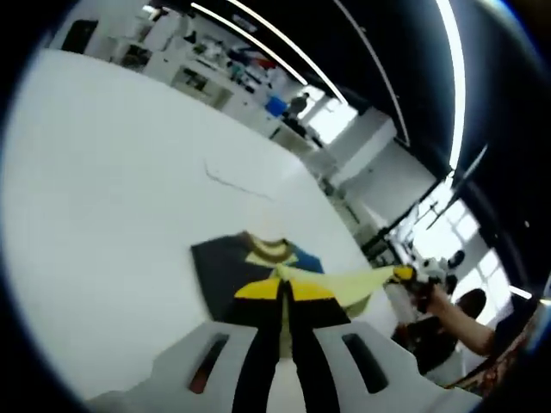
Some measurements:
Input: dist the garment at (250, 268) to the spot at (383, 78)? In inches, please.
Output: 140.1 inches.
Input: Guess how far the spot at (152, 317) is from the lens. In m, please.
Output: 0.141 meters.
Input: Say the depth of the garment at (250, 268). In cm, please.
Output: 30.4 centimeters.
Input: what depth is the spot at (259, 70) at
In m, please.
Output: 4.604 meters.
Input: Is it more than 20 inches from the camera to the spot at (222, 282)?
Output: No.
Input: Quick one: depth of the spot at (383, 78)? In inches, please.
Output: 91.4 inches.
